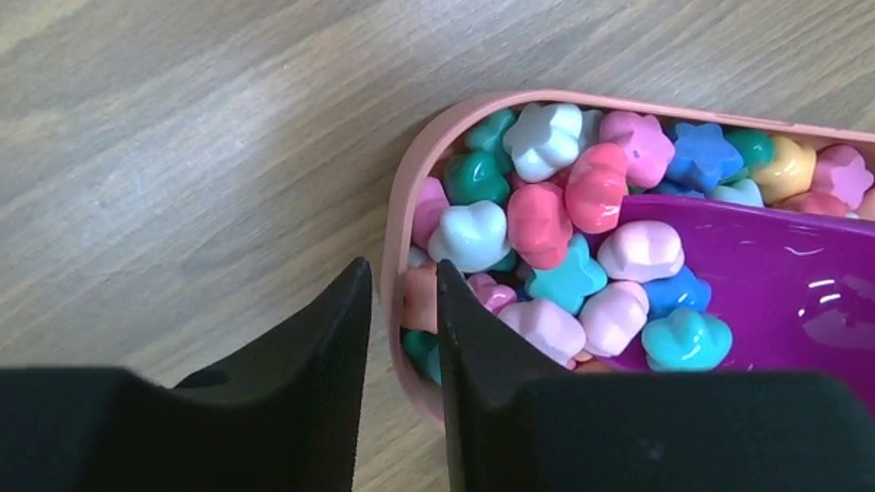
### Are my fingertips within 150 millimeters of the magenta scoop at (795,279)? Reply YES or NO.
YES

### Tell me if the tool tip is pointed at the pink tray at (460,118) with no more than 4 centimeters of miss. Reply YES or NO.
YES

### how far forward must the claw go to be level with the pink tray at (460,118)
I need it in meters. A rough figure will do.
0.03 meters

